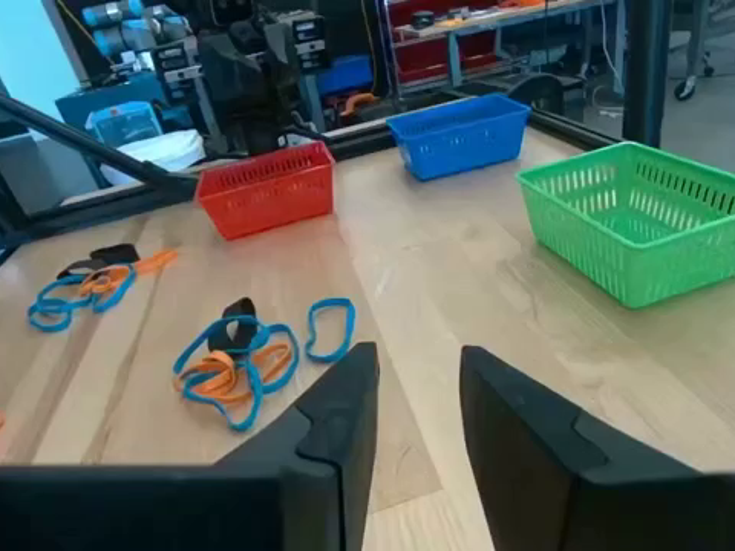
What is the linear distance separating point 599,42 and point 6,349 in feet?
14.375

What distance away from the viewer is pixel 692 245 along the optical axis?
0.951 feet

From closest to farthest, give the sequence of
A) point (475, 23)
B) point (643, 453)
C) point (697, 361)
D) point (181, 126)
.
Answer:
point (643, 453) < point (697, 361) < point (181, 126) < point (475, 23)

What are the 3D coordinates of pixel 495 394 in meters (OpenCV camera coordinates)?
(0.021, 0.020, 0.082)

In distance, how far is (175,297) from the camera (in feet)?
1.523

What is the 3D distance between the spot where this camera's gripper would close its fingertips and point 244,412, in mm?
233

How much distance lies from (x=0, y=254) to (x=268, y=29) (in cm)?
48.8

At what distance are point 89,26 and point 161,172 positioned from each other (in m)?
2.284

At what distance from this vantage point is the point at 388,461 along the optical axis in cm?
26.0

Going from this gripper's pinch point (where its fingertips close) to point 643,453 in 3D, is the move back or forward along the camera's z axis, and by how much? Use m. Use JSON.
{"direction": "back", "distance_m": 0.047}

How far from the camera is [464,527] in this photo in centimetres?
22.0

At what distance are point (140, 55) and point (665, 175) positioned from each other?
2.806 m

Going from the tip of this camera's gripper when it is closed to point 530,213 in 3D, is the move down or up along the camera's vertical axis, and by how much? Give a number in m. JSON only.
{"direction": "up", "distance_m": 0.070}

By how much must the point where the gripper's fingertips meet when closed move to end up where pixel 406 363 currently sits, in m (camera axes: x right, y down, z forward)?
(0.013, 0.038, 0.213)

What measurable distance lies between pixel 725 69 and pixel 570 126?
398.7cm

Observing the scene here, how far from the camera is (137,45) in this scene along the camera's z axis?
248.6 cm

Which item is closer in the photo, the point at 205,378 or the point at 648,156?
the point at 205,378

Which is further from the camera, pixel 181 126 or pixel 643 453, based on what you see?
pixel 181 126

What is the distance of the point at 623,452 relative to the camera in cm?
6.2

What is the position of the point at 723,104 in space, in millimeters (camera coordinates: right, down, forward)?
(2231, -1071, 3053)

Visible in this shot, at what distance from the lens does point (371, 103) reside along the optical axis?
150.71 inches

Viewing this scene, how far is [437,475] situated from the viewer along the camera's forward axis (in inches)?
9.69

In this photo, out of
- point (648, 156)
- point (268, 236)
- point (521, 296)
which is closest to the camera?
point (521, 296)

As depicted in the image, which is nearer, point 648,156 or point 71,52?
point 648,156

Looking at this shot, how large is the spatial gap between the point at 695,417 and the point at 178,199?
0.668 metres

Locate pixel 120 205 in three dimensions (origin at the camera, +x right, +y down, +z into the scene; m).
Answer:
(-0.351, -0.099, 0.711)

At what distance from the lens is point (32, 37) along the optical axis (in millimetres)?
3664
